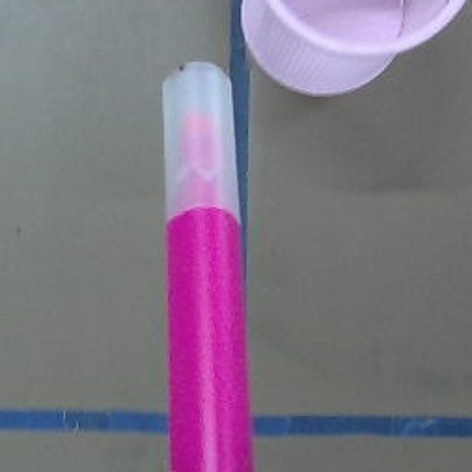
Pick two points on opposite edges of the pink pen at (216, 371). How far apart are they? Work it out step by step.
Actual size ~ 1.4 cm
Edge pixels: (170, 373), (247, 370)
Apparent size = sqrt((247 - 170)**2 + (373 - 370)**2) = 77 px
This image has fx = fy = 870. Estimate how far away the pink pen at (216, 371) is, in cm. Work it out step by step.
Distance from the camera = focal length * actual size / apparent size = 870 * 1.4 / 77 = 15.8 cm
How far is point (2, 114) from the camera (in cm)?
43.9
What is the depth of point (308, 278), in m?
0.43
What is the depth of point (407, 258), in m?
0.43
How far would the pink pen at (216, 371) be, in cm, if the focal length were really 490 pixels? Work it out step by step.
Distance from the camera = focal length * actual size / apparent size = 490 * 1.4 / 77 = 8.9 cm
